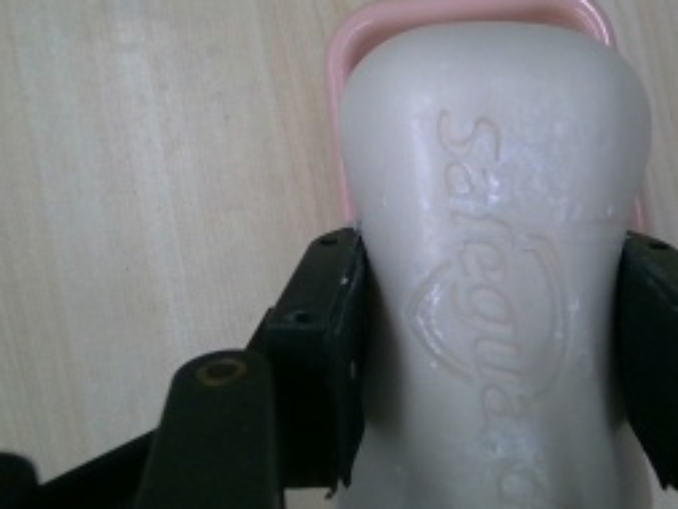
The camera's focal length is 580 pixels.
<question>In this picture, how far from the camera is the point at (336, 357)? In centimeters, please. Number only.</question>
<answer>7</answer>
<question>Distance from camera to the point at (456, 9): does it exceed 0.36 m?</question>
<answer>no</answer>
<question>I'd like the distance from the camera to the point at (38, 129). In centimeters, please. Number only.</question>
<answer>21</answer>
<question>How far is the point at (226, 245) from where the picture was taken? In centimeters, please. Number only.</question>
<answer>20</answer>
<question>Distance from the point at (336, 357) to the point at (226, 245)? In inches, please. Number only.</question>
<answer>5</answer>
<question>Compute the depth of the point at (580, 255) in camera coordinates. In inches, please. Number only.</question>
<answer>3</answer>
